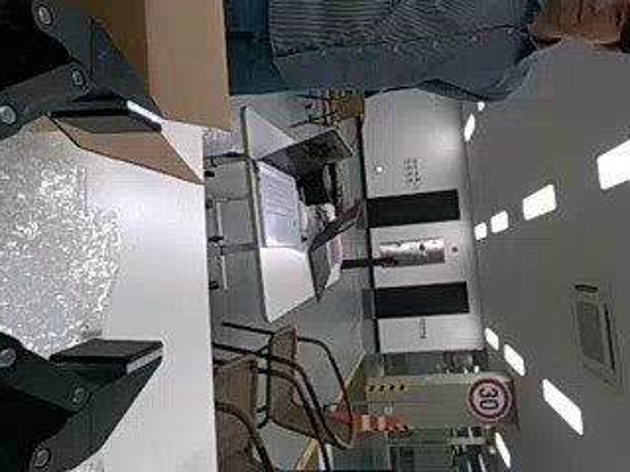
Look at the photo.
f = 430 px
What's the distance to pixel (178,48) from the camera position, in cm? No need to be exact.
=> 34 centimetres
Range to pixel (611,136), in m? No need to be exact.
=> 3.10 metres
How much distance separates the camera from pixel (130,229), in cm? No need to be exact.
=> 47 centimetres
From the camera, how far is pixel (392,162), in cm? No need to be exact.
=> 770 centimetres
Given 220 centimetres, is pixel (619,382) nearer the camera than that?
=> No
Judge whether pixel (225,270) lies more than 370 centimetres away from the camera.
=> No
